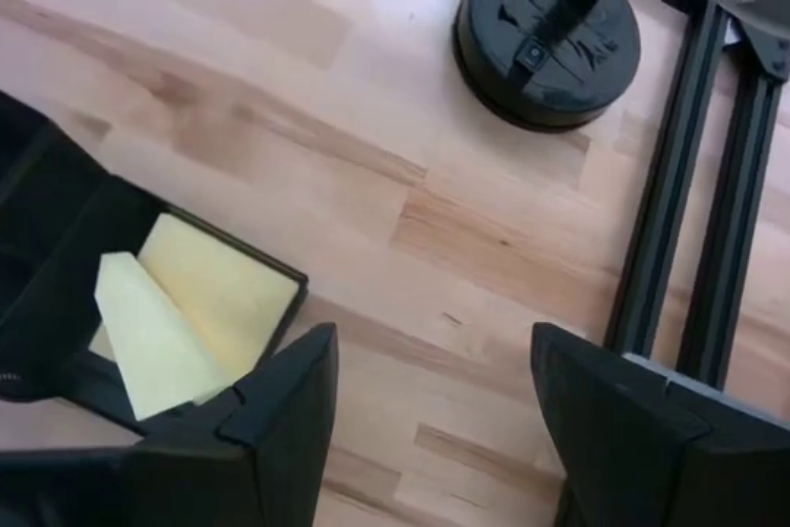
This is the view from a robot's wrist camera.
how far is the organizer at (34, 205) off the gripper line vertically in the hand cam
0.012 metres up
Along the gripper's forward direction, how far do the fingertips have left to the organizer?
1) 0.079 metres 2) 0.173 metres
1
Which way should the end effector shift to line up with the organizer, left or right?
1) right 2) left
2
